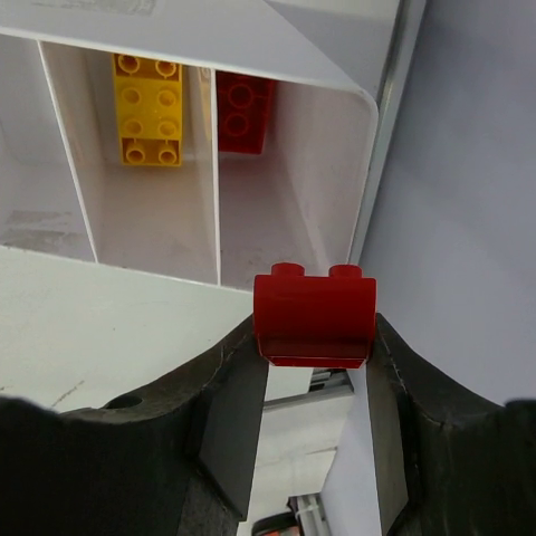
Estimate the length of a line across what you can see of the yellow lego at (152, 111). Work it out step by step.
Physical size ≈ 3.2 cm
Edges: (115, 111), (182, 111)
Size in the image = 182 - 115 = 67 px
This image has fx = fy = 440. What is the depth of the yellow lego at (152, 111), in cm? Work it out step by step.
Distance = focal length * physical size / size in the image = 440 * 3.2 / 67 = 21.0 cm
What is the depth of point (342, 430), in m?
0.562
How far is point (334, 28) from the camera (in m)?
0.247
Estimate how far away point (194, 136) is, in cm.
23.9
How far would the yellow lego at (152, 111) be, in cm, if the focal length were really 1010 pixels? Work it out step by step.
Distance = focal length * physical size / size in the image = 1010 * 3.2 / 67 = 48.2 cm
